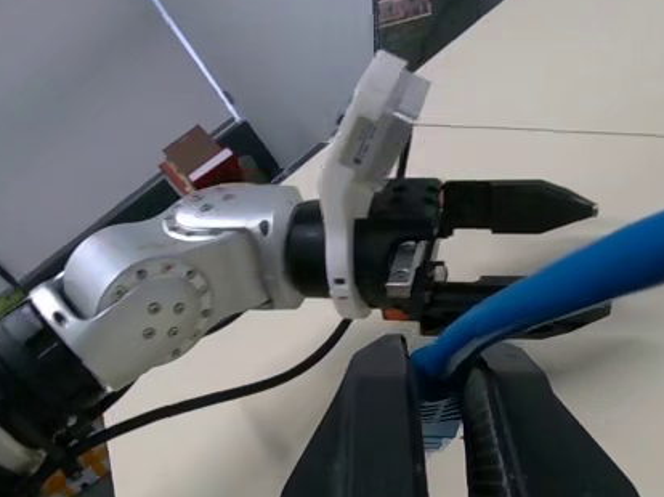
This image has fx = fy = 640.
Q1. Which is at less depth: the spot at pixel x=379, y=419 or the spot at pixel x=133, y=315?
A1. Of the spot at pixel x=133, y=315 and the spot at pixel x=379, y=419, the one nearer the lens is the spot at pixel x=379, y=419.

Q2. How far is the spot at pixel x=363, y=172 located from the spot at pixel x=509, y=400? Give it in cm.
A2. The distance from the spot at pixel x=363, y=172 to the spot at pixel x=509, y=400 is 18.0 centimetres.

Q3. For this image, determine the depth of the spot at pixel x=363, y=172. Give it in cm.
A3. The camera sees the spot at pixel x=363, y=172 at a depth of 24.7 centimetres.

Q4. In this image, is the spot at pixel x=146, y=323 over 46 centimetres away from the camera?
A4. nope

Q5. How far off is the spot at pixel x=509, y=400 from whoever took this picture? Give it in cm.
A5. The picture puts the spot at pixel x=509, y=400 at a depth of 7.3 centimetres.

Q6. The spot at pixel x=384, y=263 — depth? Give it in cm.
A6. From where the picture was taken, the spot at pixel x=384, y=263 is about 25.8 centimetres away.

